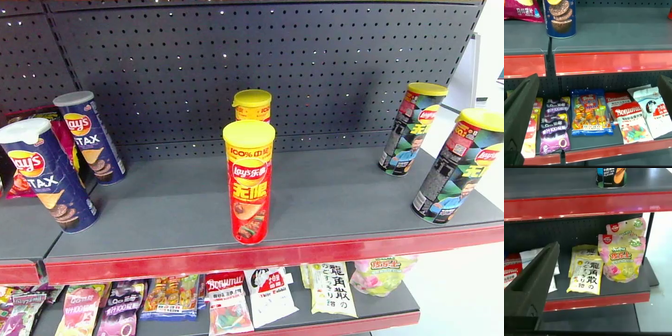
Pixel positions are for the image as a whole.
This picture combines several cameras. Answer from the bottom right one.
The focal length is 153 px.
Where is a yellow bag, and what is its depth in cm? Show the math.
Position in the image: (587, 273)
Endpoints: (573, 272), (601, 276)
Apparent size = sqrt((601 - 573)**2 + (276 - 272)**2) = 28 px
Physical size ~ 11.7 cm
Distance from the camera = focal length * physical size / apparent size = 153 * 11.7 / 28 = 63.9 cm
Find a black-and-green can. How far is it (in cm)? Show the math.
Position in the image: (611, 176)
Endpoints: (596, 178), (626, 178)
Apparent size = 626 - 596 = 30 px
Physical size ~ 5.7 cm
Distance from the camera = focal length * physical size / apparent size = 153 * 5.7 / 30 = 29.1 cm
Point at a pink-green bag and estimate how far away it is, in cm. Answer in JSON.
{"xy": [625, 252], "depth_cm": 55.7}
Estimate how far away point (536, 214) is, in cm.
29.9
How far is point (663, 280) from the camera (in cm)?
122.2
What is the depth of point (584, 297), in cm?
59.2
